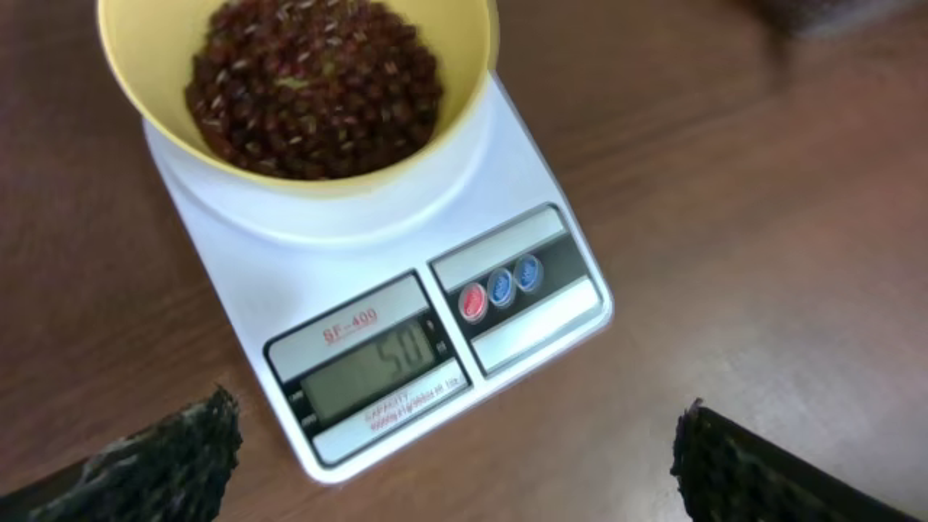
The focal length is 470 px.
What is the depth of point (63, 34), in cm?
21.7
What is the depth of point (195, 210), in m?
0.19
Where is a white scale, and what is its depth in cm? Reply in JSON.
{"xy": [219, 247], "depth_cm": 18.6}
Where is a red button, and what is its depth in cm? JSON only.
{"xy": [474, 303], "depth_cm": 20.5}
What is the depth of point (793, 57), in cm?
30.5
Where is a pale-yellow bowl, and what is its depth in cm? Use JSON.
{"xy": [132, 79], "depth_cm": 13.9}
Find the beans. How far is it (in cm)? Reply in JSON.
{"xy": [312, 79], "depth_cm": 18.4}
